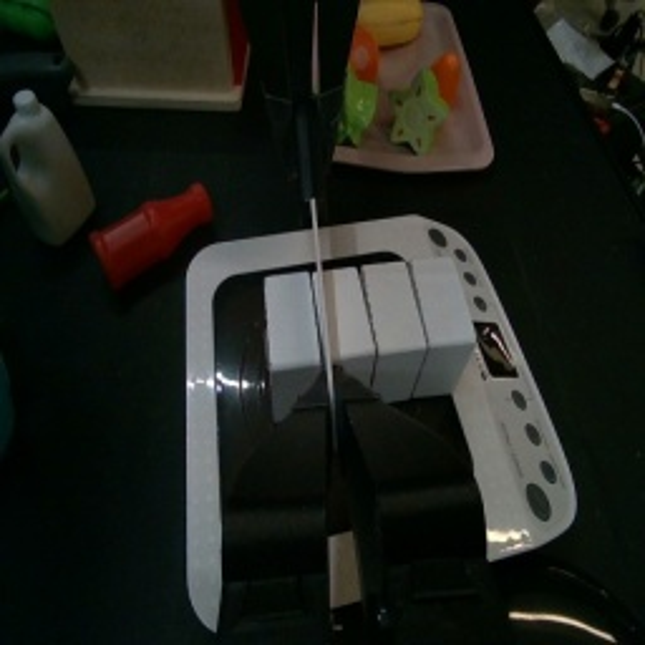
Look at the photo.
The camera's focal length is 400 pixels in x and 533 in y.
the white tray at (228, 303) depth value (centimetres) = 21.3
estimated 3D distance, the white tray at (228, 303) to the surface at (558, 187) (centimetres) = 24.4
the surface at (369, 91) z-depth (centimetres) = 28.6
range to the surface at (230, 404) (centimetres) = 18.9
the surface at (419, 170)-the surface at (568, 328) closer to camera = surface at (568, 328)
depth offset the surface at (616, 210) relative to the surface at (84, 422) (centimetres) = 7.9
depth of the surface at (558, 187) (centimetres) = 28.7
